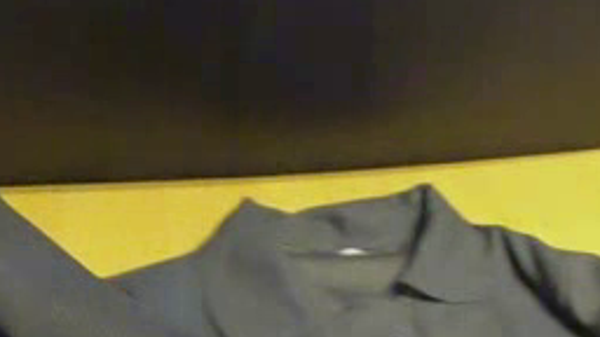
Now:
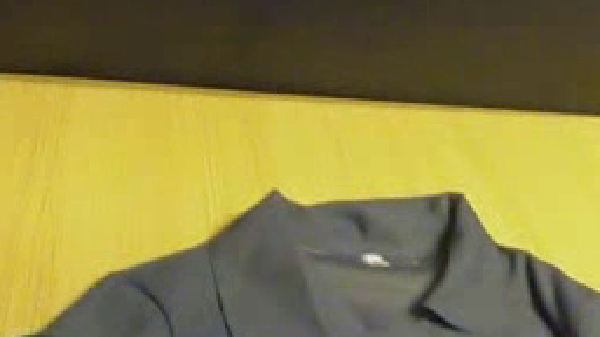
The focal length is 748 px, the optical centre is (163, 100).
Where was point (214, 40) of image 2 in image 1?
[194, 123]
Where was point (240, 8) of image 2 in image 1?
[212, 85]
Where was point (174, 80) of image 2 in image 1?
[163, 170]
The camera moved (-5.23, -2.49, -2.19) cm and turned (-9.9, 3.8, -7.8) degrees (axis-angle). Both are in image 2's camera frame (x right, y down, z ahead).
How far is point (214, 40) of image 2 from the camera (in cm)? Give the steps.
Match in image 1: (194, 123)
Lens distortion: too large to triangulate
Estimated depth ≈ 60.4 cm
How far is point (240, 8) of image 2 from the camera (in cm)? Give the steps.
Match in image 1: (212, 85)
Lens distortion: too large to triangulate
Estimated depth ≈ 57.6 cm
